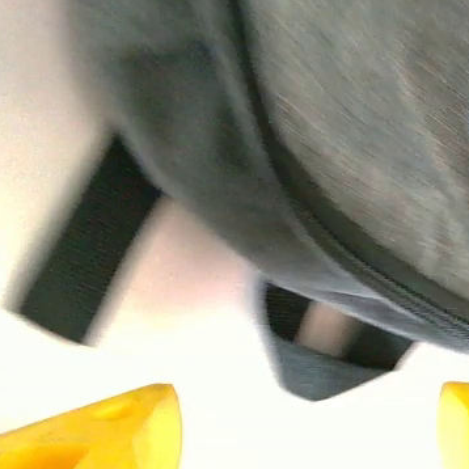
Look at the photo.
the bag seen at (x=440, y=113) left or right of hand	right
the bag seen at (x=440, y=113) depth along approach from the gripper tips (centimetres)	6.8
